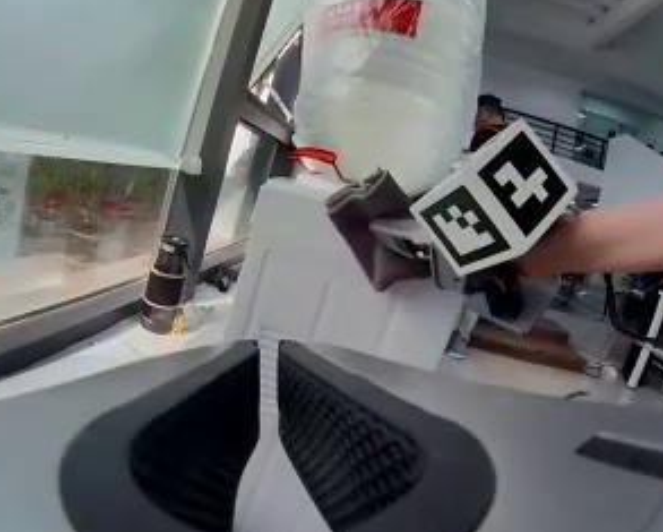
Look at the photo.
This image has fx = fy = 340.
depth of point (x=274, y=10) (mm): 1196
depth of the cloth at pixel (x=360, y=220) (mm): 378
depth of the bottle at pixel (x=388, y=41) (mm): 380
